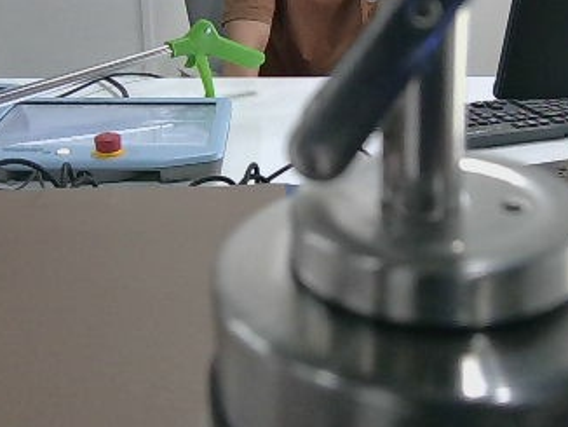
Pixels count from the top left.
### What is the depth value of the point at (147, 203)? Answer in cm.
62.4 cm.

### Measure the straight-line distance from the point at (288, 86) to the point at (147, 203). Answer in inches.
27.4 in.

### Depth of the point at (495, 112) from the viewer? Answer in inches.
43.8 in.

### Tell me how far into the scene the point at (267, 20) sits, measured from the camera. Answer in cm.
153.8 cm.

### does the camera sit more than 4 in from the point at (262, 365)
Yes.

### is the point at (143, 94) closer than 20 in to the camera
No.

